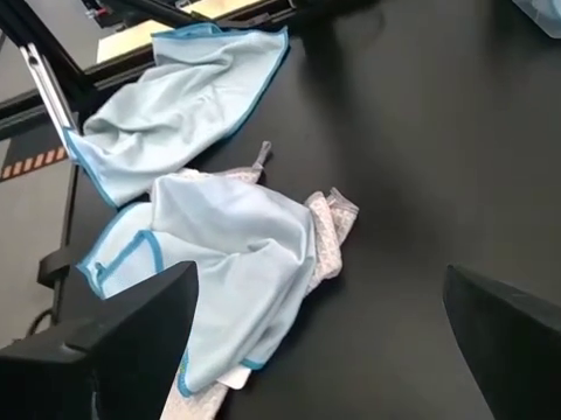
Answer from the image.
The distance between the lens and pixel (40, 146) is 2002 mm.
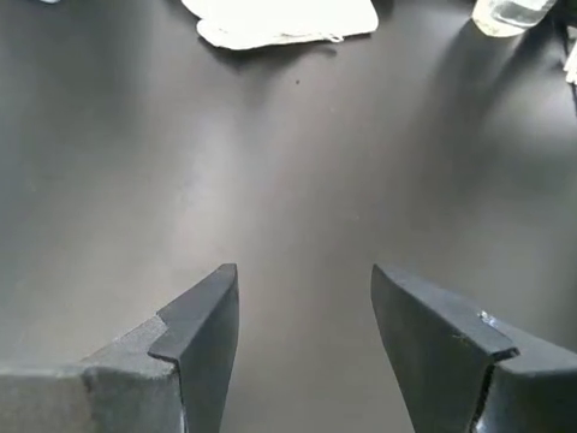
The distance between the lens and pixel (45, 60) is 348 mm.
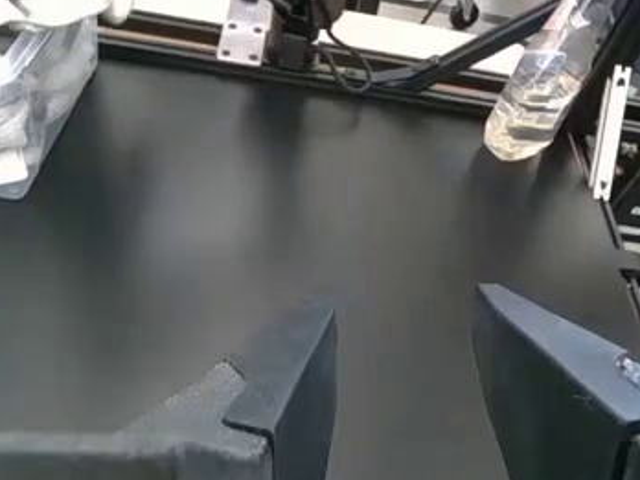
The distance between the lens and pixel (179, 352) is 470 mm.
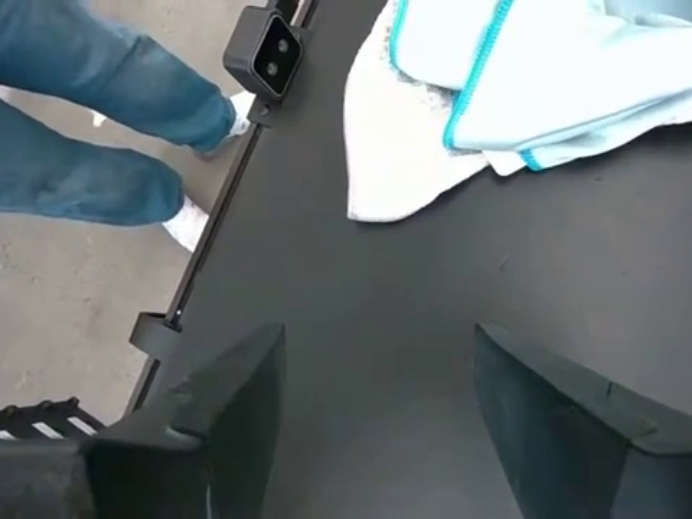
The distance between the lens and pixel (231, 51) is 311 mm.
